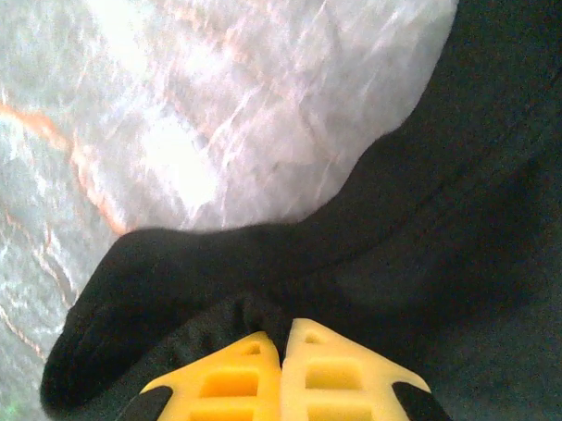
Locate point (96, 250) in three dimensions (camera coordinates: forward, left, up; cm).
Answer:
(12.9, 6.6, -1.4)

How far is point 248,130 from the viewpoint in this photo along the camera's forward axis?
0.11 m

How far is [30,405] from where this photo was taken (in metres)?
0.16

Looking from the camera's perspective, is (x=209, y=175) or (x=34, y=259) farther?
(x=34, y=259)

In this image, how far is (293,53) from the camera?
9.8 cm

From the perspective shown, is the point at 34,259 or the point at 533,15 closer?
the point at 533,15

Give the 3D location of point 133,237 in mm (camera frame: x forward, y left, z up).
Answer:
(123, 50, -9)

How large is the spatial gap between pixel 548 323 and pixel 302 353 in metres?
0.09

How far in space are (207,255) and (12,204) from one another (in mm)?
75

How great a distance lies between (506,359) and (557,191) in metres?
0.06

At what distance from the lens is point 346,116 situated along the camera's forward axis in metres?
0.10

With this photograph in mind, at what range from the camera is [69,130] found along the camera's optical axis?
0.12 m

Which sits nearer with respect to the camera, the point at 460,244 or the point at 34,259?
the point at 460,244

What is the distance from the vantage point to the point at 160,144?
0.370ft

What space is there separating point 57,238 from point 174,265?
4.6 centimetres

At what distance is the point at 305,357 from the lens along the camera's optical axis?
73 millimetres

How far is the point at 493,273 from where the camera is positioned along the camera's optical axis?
112mm

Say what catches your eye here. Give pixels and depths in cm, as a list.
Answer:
- black cloth (430,217): 10.9 cm
